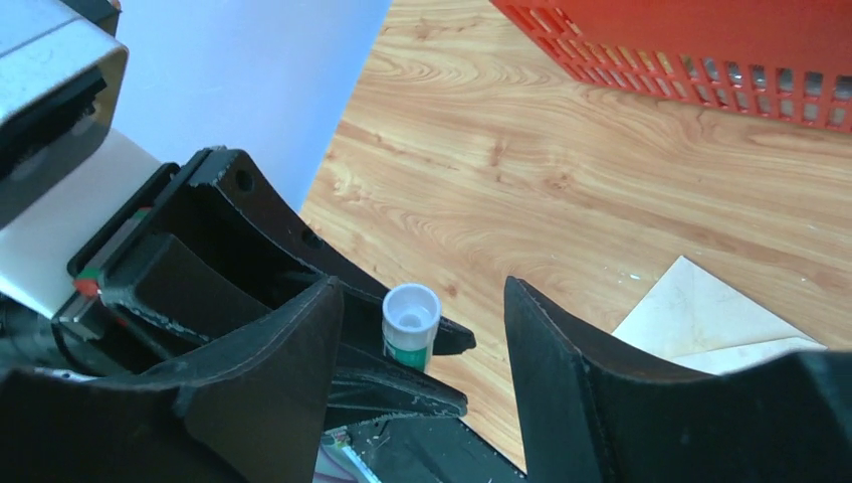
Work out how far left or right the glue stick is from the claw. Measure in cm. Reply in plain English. The lateral offset of the glue stick from the gripper fingertips is 0.3 centimeters right.
